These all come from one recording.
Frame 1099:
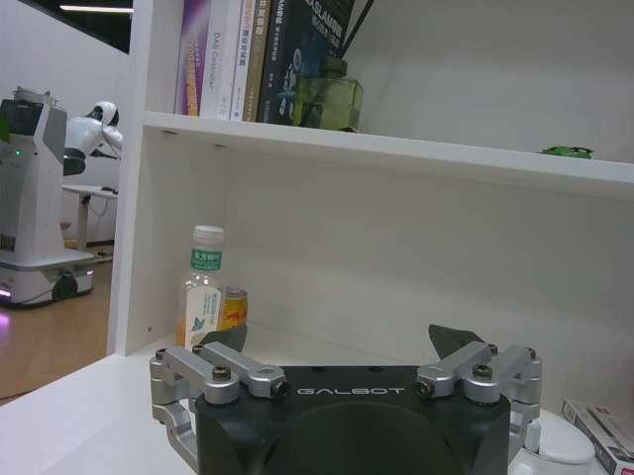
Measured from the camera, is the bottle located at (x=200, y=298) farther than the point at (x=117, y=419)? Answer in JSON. {"result": true}
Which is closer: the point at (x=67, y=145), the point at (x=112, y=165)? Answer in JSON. {"result": "point at (x=67, y=145)"}
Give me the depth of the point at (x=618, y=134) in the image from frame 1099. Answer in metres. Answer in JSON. {"result_m": 0.564}
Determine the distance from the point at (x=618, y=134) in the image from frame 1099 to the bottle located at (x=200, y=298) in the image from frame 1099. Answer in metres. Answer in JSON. {"result_m": 0.639}
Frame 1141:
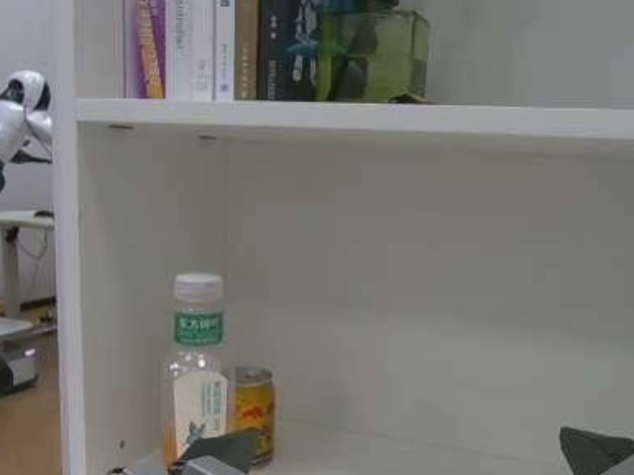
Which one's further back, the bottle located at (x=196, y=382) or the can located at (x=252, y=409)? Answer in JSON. {"result": "can"}
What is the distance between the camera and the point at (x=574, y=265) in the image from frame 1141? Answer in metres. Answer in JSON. {"result_m": 0.632}
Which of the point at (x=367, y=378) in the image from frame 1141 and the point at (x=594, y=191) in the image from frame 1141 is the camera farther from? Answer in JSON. {"result": "point at (x=367, y=378) in the image from frame 1141"}
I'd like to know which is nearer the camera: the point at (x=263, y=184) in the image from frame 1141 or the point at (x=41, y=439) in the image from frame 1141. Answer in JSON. {"result": "point at (x=263, y=184) in the image from frame 1141"}
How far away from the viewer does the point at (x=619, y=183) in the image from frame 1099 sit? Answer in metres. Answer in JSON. {"result_m": 0.380}
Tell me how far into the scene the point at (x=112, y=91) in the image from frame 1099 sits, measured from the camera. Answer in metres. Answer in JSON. {"result_m": 4.195}
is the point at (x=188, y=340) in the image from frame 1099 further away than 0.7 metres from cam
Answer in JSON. {"result": false}
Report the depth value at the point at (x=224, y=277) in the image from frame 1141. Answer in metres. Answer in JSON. {"result_m": 0.785}
